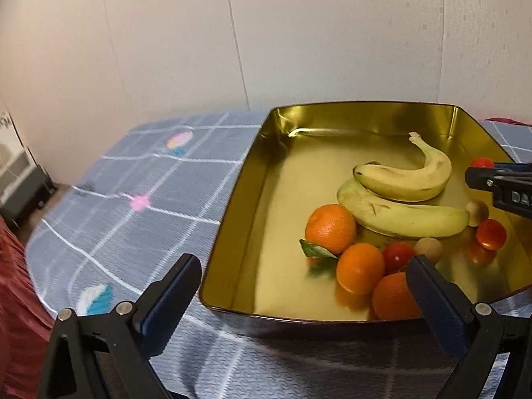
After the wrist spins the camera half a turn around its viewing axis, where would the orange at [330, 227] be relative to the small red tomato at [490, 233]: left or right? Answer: right
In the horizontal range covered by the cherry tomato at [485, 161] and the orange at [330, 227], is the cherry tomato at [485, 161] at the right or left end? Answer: right
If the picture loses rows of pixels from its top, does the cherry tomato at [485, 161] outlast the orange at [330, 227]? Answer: no
